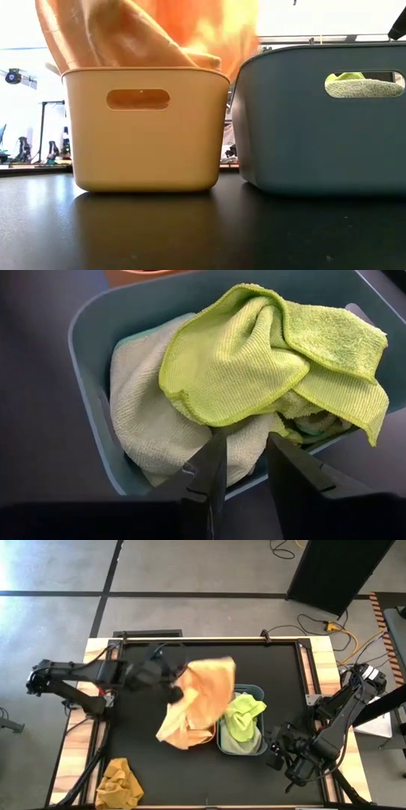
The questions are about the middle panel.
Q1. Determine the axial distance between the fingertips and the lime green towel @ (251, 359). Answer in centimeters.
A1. about 6.6 centimeters

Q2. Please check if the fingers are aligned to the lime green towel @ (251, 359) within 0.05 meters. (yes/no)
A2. yes

